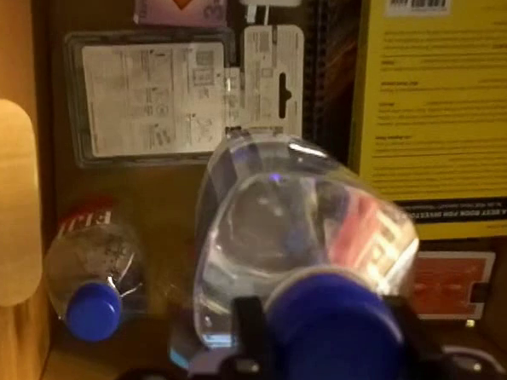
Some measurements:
The estimated width of the white label at pixel (157,80) is 96 mm.
The purple package sits 395 mm from the camera.
